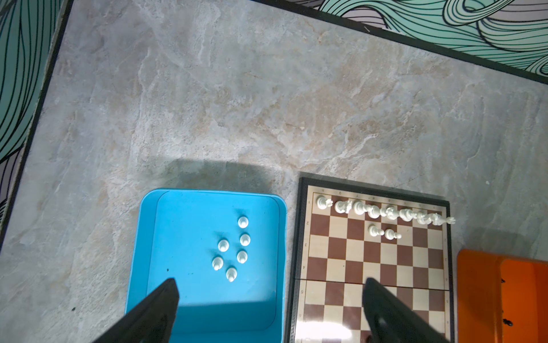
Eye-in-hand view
(1) Is the blue tray near 139,252 less than 30 cm from the gripper's fingertips? Yes or no?
Solution: Yes.
